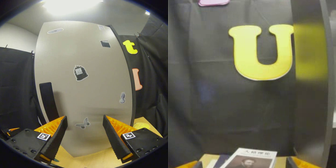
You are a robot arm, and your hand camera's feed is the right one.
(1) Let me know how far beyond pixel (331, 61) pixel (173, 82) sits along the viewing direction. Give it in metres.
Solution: 0.463 m
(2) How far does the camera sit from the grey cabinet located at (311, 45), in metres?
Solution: 0.461 m
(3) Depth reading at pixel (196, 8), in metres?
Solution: 0.865 m
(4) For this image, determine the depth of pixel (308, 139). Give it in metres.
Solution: 0.489 m
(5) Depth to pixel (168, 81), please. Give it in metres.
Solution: 0.809 m
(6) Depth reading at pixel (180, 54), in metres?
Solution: 0.830 m
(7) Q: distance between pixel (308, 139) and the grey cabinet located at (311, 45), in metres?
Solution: 0.313 m
